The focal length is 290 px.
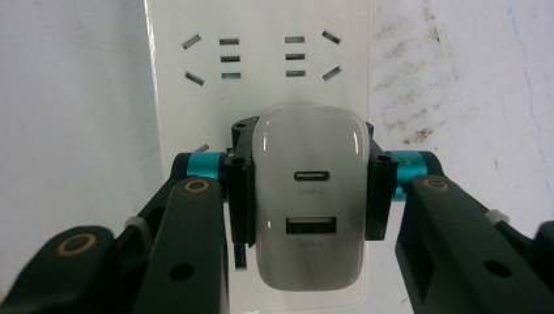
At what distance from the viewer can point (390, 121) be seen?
14.6 cm

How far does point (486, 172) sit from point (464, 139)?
0.02m

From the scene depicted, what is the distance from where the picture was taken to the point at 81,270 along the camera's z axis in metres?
0.05

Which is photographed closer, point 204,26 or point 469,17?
point 204,26

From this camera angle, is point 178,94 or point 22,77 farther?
point 22,77

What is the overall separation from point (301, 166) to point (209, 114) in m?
0.05

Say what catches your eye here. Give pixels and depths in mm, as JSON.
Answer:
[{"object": "white USB charger", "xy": [310, 196], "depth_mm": 83}]

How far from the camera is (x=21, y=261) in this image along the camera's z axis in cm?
15.0

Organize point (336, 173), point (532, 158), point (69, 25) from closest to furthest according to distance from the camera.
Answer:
1. point (336, 173)
2. point (69, 25)
3. point (532, 158)

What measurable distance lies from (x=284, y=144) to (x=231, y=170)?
0.66 inches

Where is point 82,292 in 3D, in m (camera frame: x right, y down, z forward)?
(-0.031, 0.021, 0.044)

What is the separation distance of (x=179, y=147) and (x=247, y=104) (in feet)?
0.11

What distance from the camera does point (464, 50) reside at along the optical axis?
142 mm

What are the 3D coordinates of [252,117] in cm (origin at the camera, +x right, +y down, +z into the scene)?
(-0.9, -1.6, 11.3)

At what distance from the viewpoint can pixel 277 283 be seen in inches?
3.55

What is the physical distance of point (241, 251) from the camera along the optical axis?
11.3 centimetres

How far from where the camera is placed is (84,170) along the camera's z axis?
0.470 ft

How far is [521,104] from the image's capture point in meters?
0.15
